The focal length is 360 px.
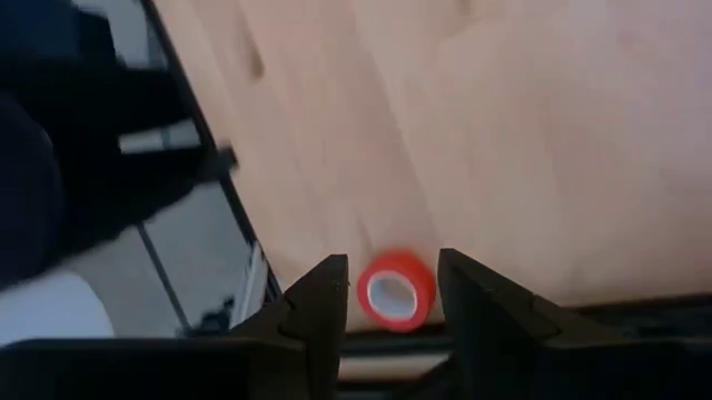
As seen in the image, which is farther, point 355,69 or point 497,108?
point 355,69

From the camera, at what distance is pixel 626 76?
7.88 inches

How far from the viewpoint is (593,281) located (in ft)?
0.780

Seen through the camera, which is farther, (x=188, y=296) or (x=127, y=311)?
(x=127, y=311)

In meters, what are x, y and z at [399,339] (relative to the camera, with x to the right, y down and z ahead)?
(0.036, 0.116, 0.306)

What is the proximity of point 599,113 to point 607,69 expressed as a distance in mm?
25

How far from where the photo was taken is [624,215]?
0.720 ft

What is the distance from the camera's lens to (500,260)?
26.3cm

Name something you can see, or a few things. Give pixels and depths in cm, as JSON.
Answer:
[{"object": "red tape roll", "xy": [392, 291], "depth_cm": 28.6}]

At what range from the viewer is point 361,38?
26.2 cm

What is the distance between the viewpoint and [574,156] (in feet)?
0.730

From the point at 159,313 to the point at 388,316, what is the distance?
2249 mm

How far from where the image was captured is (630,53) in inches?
7.74

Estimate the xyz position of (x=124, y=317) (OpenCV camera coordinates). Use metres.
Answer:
(-1.502, 0.737, 2.309)

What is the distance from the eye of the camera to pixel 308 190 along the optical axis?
12.76 inches

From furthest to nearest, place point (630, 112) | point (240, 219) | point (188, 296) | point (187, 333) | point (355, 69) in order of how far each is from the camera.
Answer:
point (188, 296)
point (187, 333)
point (240, 219)
point (355, 69)
point (630, 112)

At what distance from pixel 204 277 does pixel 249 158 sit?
165.5cm

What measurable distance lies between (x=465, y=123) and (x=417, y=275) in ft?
0.385
